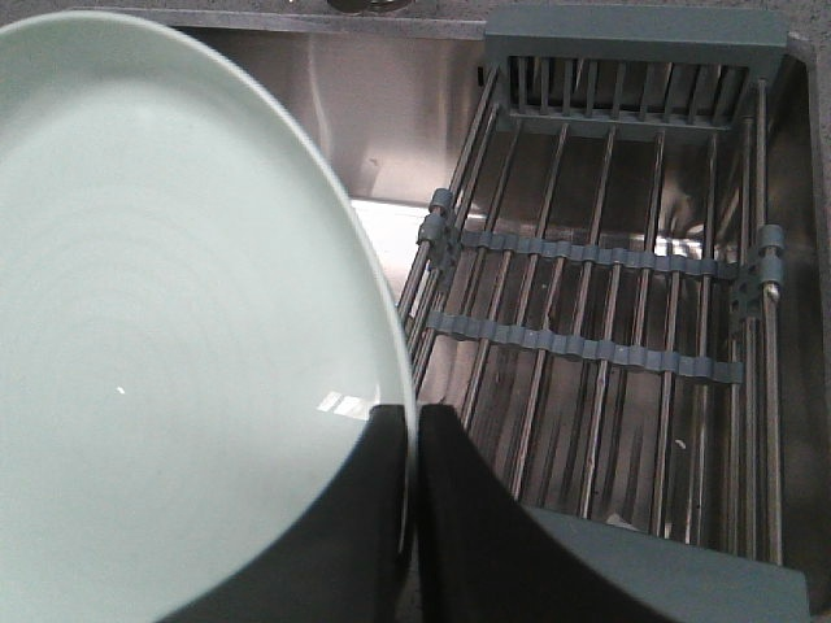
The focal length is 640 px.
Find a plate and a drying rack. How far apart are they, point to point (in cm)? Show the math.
Plate: at (203, 344), depth ≈ 15.3 cm
Drying rack: at (604, 77), depth ≈ 45.7 cm
Gap in the image plane ≈ 24.8 cm
Depth gap = 45.7 − 15.3 = 30.4 cm
Distance = √(gap in the image plane² + depth gap²) = √(24.8² + 30.4²) = 39.2 cm
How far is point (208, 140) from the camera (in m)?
0.152
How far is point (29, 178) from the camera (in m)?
0.169
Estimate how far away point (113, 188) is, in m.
0.161
